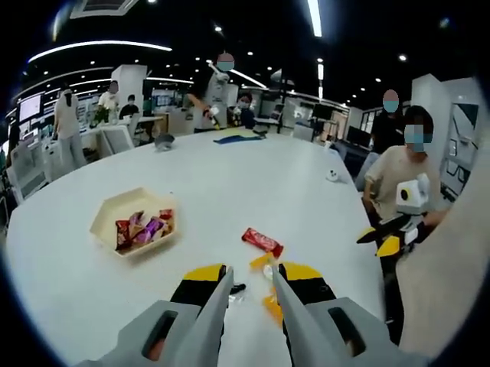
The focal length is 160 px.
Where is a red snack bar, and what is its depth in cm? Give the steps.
Position in the image: (262, 241)
Endpoints: (244, 232), (281, 252)
Size in pixels = √((281 - 244)² + (252 - 232)²) = 42 px
Physical size ≈ 8.2 cm
Distance = focal length × physical size / size in pixels = 160 × 8.2 / 42 = 31.2 cm
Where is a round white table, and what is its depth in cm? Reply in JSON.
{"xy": [253, 176], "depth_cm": 60.4}
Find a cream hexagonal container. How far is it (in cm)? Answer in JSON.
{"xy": [122, 203], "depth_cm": 31.0}
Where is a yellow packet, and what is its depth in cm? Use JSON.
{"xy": [270, 304], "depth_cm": 18.9}
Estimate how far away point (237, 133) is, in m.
1.366
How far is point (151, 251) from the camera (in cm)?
24.5
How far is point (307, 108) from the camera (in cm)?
491.3
